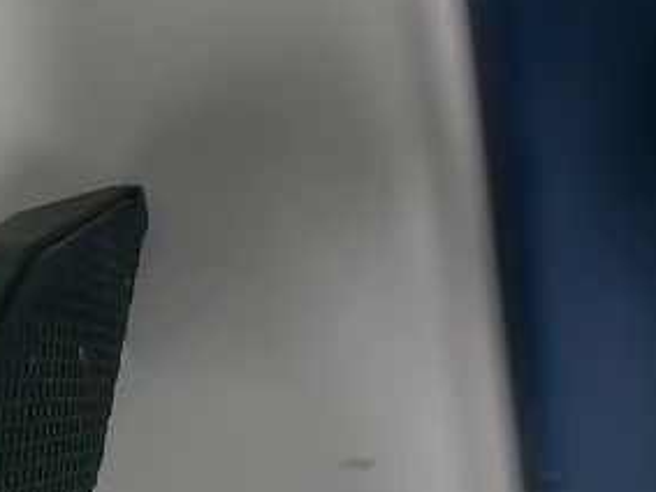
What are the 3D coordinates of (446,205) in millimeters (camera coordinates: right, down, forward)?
(15, -5, 117)

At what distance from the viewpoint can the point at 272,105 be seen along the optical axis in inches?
4.25

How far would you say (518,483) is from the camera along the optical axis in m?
0.12

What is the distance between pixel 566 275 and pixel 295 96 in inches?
1.57

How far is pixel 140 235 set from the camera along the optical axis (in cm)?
9.9

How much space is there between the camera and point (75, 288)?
0.08 metres

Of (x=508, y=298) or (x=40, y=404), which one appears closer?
(x=40, y=404)

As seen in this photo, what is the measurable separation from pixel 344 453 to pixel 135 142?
44 mm

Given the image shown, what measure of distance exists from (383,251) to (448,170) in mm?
14

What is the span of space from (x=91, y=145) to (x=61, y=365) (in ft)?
0.10

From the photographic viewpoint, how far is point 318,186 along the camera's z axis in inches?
4.35

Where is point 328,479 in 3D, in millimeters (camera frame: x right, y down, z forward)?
(0, 27, 112)

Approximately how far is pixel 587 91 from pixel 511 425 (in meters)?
0.04

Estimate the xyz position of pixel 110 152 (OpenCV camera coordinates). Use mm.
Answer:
(-24, -10, 102)

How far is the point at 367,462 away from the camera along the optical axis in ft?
0.37

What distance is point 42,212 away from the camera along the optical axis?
8.6 cm

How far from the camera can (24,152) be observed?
0.325 ft

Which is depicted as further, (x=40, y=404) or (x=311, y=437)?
(x=311, y=437)

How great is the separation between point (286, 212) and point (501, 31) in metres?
0.04

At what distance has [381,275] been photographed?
11.4cm
